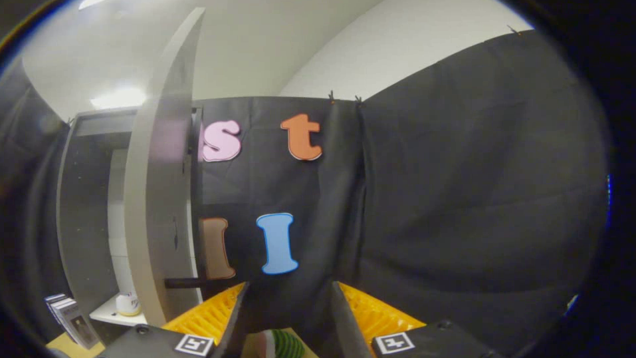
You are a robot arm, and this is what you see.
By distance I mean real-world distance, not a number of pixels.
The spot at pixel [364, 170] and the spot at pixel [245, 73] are 1.68 m apart.
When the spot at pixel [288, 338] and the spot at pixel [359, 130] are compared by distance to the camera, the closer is the spot at pixel [288, 338].
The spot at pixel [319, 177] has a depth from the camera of 0.94 m.
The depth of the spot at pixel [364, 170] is 0.96 m.
